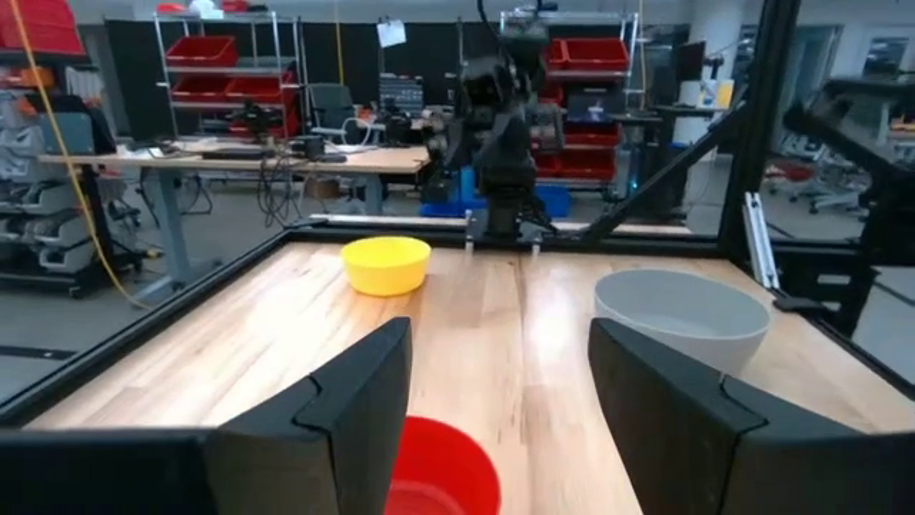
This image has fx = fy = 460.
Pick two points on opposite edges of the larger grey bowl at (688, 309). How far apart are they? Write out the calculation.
Real size ≈ 16.3 cm
Opposite edges: (608, 276), (759, 343)
Size in pixels = √((759 − 608)² + (343 − 276)²) = 165 px
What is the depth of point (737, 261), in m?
0.75
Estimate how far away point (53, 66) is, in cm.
256.2
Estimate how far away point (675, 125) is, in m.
3.93
